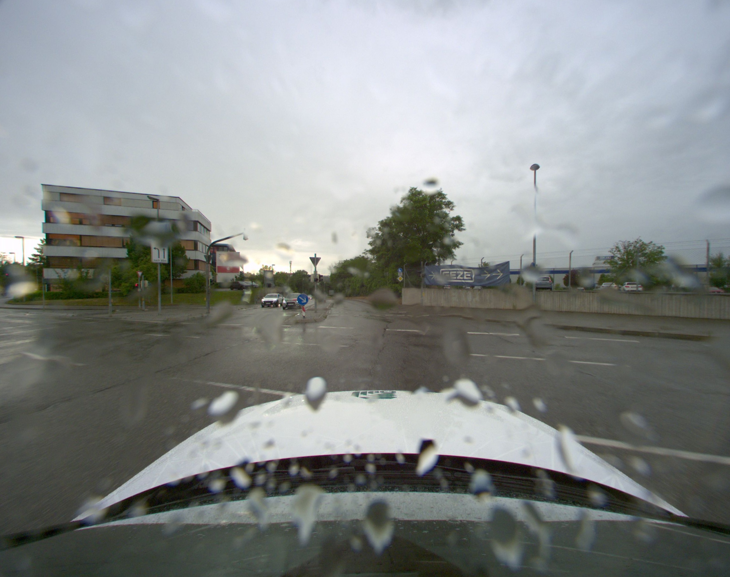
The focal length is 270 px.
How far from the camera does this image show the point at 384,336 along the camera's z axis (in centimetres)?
865

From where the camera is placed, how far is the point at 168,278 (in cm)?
3818

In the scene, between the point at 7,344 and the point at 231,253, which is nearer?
the point at 7,344

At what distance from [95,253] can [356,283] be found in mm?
45253

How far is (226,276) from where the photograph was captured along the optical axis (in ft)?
251

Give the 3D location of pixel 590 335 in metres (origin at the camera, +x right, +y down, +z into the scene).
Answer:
(6.89, 1.50, 8.56)

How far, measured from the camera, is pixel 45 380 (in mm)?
5148

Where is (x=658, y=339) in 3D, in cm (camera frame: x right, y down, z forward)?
(818, 149, 775)

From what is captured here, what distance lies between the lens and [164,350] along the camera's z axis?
7654mm

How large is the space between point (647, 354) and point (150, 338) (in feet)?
48.0

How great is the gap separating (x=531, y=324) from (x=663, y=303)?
589 cm

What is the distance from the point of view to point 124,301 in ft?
107

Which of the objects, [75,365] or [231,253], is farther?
[231,253]

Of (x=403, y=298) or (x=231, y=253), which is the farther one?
(x=231, y=253)

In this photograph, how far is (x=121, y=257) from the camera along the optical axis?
4160 centimetres

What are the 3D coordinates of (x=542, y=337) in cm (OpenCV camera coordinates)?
(522, 150, 828)

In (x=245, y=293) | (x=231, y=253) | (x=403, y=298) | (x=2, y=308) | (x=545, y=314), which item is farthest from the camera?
(x=231, y=253)

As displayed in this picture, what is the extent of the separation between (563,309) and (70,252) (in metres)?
59.5

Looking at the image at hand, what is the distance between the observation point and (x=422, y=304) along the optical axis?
22.3 meters

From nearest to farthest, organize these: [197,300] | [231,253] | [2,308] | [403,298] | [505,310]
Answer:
[2,308]
[505,310]
[403,298]
[197,300]
[231,253]

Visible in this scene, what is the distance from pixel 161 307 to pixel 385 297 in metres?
27.0

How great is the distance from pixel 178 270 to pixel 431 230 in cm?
3684

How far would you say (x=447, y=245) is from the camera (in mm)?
25625
